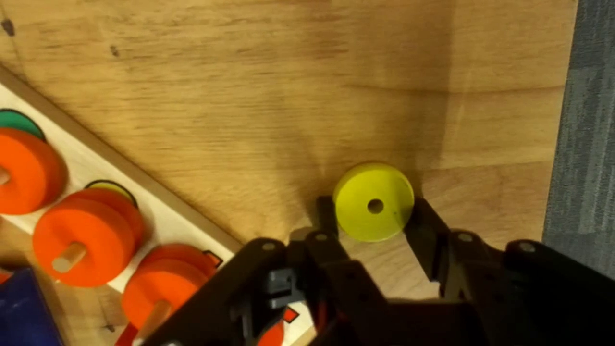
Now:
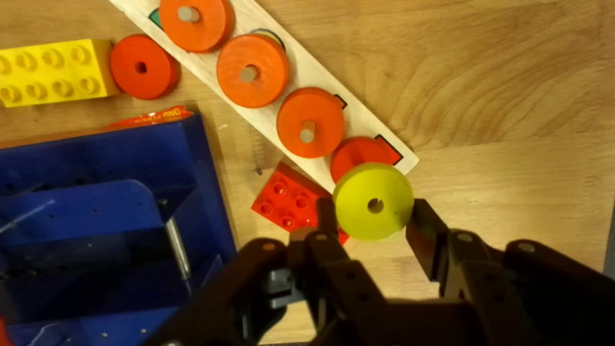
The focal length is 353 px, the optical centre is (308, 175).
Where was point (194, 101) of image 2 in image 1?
[20, 252]
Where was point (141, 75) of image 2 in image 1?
out of view
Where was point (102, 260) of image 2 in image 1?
out of view
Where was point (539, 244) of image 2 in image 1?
on the gripper
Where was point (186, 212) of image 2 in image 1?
out of view
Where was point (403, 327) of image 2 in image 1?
on the gripper
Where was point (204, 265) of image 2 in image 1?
out of view
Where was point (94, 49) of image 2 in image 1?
out of view
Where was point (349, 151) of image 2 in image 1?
hidden
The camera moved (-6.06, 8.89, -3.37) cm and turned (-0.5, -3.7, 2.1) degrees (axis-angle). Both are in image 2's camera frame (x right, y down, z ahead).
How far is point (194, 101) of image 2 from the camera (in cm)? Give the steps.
Match in image 1: (20, 252)
Lens distortion: small
Without the rotation = (20, 252) rotated by (0.5, 3.7, -2.1) degrees = (59, 255)
Shift in y = 255 - 101 = 154 px
Pixels from centre = 255 - 175 = 80 px
Depth = (focal length * move down - pixels from centre * move ahead) / shift = (353 * 8.89 - 80 * (-3.37)) / 154 = (3138.17 - (-269.6)) / 154 = 3407.77 / 154 = 22.1 cm
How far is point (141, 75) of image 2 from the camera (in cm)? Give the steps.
Match in image 1: out of view, so can't triangulate
Estimated depth ≈ 20.8 cm
